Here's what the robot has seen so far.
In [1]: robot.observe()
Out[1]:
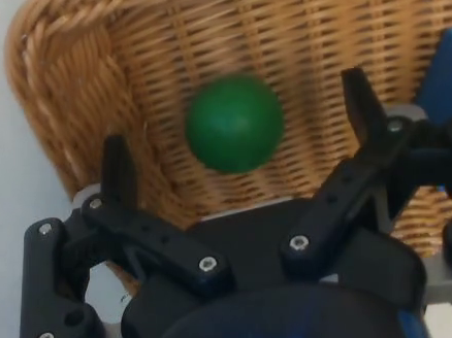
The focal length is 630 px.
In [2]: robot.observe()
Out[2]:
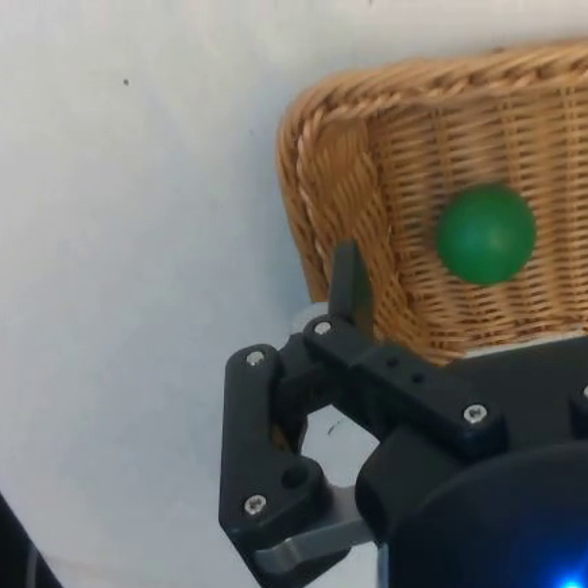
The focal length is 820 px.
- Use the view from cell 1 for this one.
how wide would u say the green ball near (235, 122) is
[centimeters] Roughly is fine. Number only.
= 4
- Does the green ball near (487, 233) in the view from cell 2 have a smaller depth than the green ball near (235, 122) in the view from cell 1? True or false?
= False
